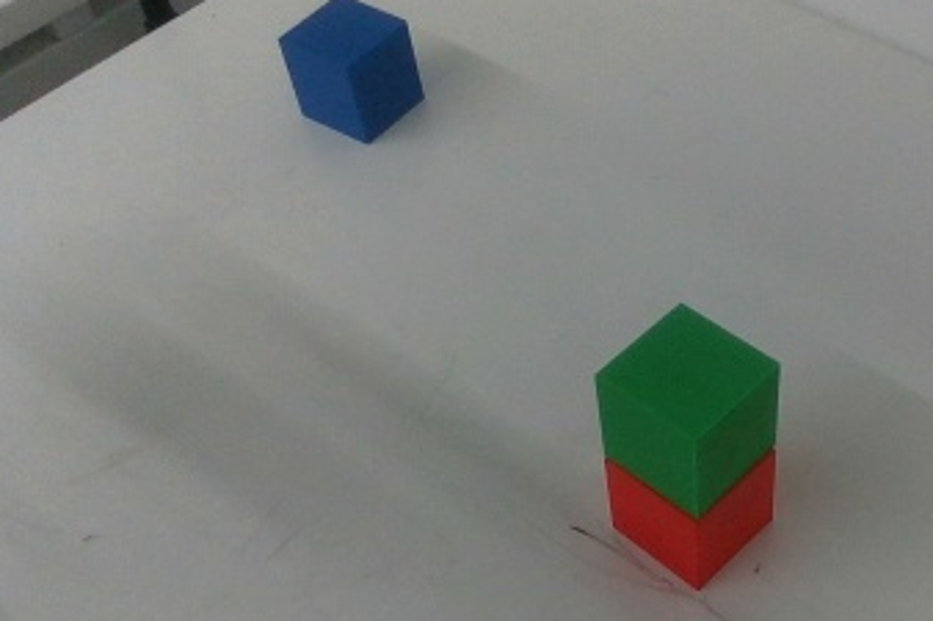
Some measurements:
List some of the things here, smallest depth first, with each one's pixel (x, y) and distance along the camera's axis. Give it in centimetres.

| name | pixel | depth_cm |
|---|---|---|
| green cube | [688, 407] | 44.4 |
| red cube | [688, 547] | 50.3 |

